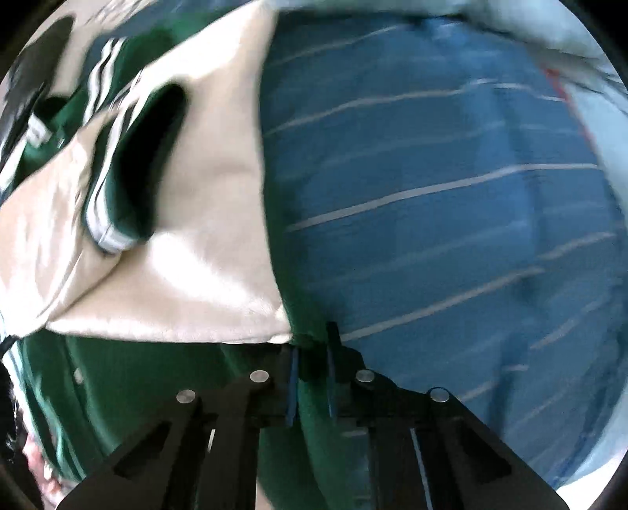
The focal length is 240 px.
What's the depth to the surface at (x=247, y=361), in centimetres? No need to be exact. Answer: It's roughly 10 cm from the lens.
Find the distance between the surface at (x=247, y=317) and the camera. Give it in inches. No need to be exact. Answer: Maybe 4 in.
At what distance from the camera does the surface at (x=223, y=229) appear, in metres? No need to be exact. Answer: It's 0.10 m away.
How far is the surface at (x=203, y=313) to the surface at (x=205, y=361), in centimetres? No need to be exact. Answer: I get 3 cm.
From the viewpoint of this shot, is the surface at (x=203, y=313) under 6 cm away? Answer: nope
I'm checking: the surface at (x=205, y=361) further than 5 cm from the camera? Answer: yep
